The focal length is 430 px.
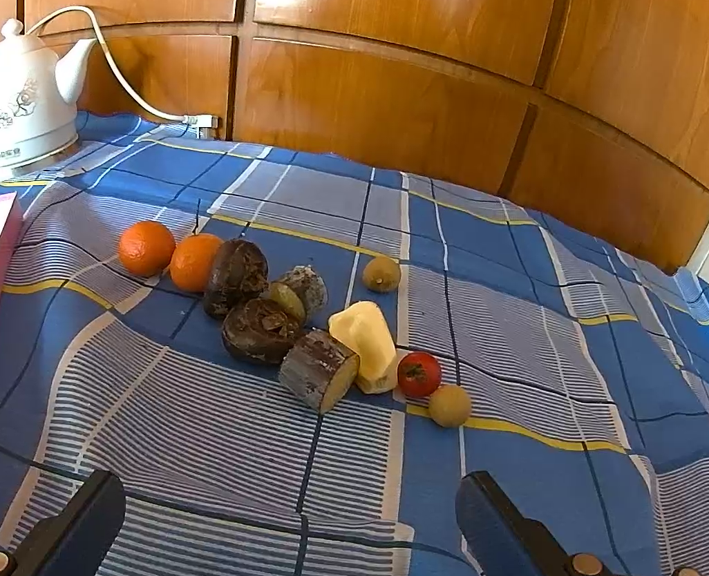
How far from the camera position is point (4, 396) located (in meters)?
0.161

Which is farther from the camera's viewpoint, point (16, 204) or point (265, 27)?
point (265, 27)

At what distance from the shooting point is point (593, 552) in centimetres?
16.4

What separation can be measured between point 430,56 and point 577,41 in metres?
0.205

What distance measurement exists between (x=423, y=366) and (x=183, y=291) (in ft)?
0.536

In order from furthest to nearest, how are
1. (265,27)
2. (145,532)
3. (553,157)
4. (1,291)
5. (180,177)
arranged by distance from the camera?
(553,157)
(265,27)
(180,177)
(1,291)
(145,532)

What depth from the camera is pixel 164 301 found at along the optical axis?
25.6cm

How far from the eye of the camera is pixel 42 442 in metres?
0.148

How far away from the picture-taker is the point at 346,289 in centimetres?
31.1

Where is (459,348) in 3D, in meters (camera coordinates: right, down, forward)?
(0.073, 0.040, 0.285)

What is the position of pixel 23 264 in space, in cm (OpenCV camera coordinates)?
(-23.9, -2.6, 24.3)

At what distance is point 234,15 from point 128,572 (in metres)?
0.578

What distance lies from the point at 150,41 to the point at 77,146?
180mm

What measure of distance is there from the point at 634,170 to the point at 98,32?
2.458 feet

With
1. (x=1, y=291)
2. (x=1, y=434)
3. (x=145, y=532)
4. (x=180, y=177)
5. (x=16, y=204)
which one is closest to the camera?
(x=145, y=532)

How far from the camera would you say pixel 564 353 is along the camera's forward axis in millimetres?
313

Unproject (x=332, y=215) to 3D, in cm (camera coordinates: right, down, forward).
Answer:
(-1.9, -6.9, 39.9)

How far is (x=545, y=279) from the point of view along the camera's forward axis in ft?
1.333

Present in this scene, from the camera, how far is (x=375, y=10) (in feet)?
1.469

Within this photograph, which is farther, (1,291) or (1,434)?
(1,291)

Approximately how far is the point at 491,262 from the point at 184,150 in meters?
0.368

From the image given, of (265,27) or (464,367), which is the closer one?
(464,367)

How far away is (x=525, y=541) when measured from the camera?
7.4cm
